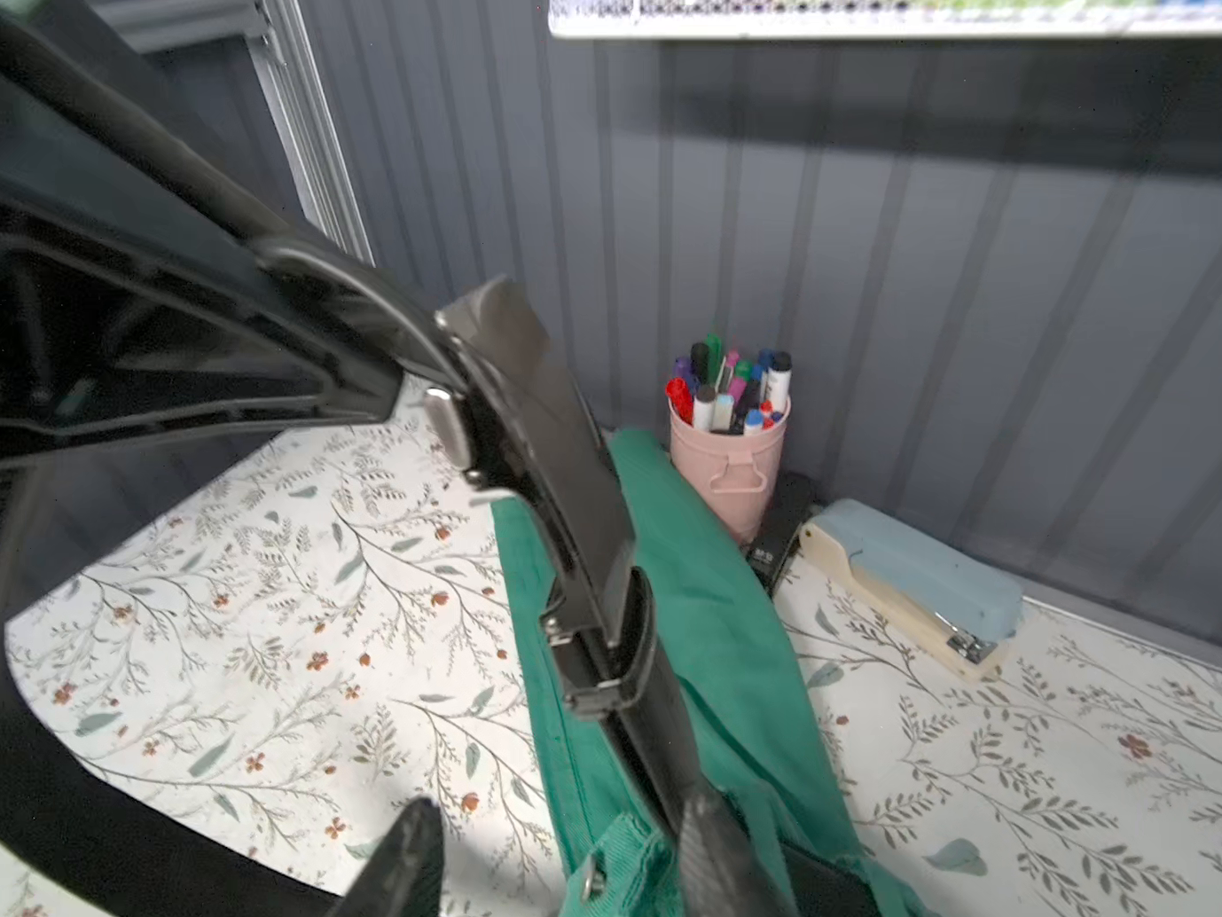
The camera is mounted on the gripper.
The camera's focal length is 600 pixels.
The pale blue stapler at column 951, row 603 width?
Around 6.6 cm, I'd say.
